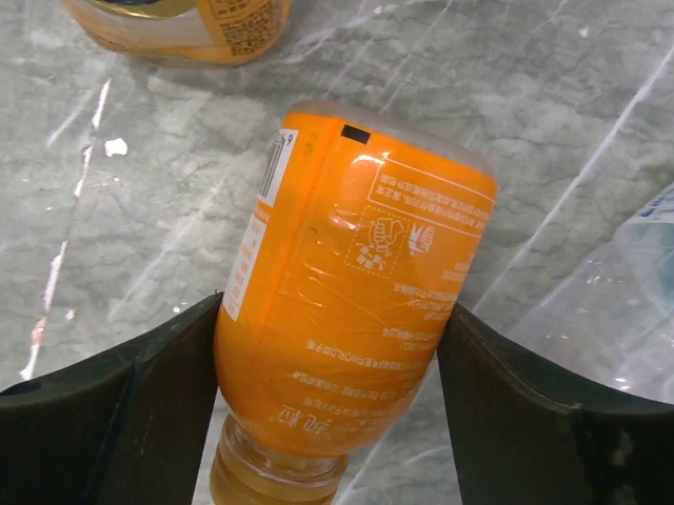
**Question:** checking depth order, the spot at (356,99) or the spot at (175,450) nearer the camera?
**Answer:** the spot at (175,450)

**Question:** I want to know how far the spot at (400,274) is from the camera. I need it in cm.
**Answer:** 10.4 cm

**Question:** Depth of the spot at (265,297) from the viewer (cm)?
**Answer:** 10.6 cm

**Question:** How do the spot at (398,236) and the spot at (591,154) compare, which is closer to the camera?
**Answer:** the spot at (398,236)

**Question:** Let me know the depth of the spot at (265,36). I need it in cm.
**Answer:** 14.3 cm

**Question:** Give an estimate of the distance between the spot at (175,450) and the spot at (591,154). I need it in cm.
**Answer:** 17.3 cm

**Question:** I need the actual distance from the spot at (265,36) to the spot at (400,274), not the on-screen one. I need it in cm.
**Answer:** 9.1 cm

